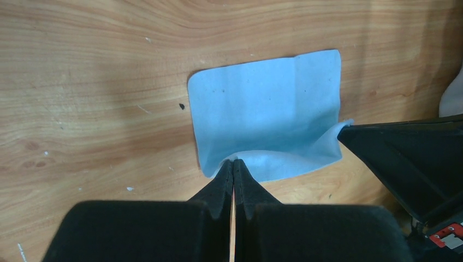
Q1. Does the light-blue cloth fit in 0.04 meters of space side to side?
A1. nope

